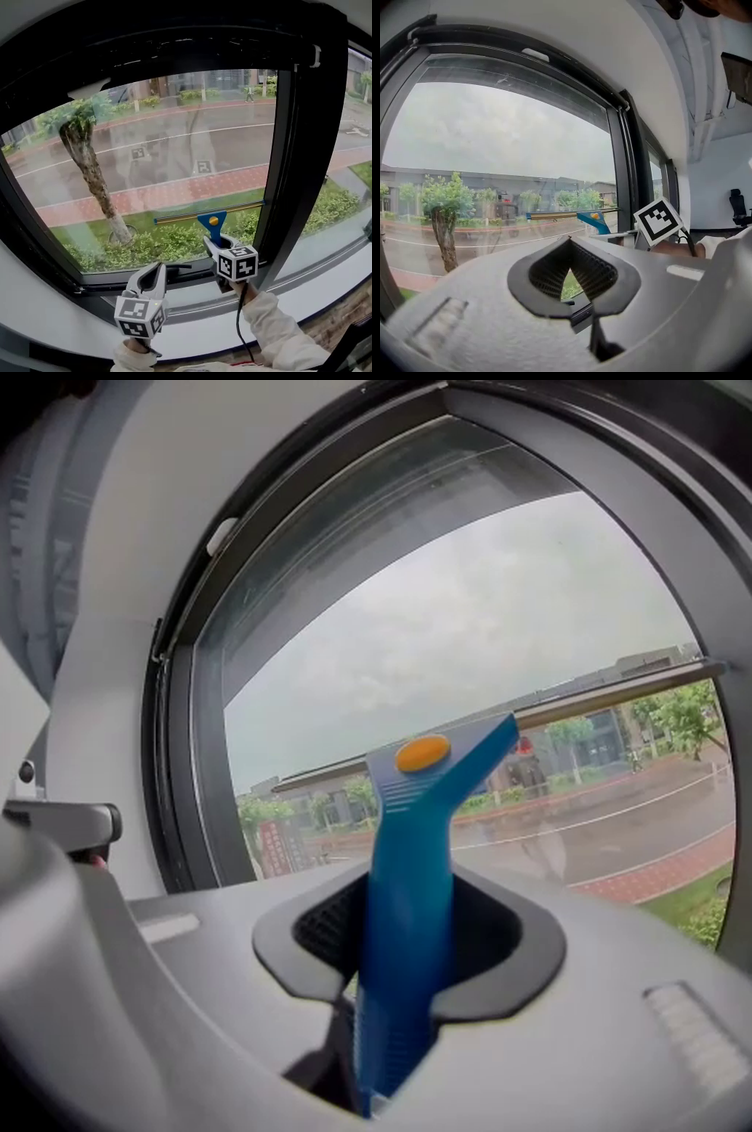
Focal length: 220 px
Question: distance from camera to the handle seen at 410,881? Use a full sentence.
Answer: From where the picture was taken, the handle seen at 410,881 is about 0.072 m away.

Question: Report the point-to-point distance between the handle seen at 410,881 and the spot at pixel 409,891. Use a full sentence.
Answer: The direct distance between the handle seen at 410,881 and the spot at pixel 409,891 works out to 0.004 m.

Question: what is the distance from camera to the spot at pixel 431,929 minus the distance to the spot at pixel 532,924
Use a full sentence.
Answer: With the spot at pixel 532,924 set to zero depth, the spot at pixel 431,929 sits at 0.023 m.

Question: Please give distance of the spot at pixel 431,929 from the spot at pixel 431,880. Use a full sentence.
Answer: The straight-line distance between the spot at pixel 431,929 and the spot at pixel 431,880 is 0.018 m.

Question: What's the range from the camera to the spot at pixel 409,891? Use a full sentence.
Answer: The spot at pixel 409,891 appears at a camera distance of 0.071 m.

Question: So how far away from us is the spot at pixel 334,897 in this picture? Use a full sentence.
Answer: From where the picture was taken, the spot at pixel 334,897 is about 0.069 m away.

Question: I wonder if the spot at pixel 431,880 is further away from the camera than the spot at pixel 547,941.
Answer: Yes.

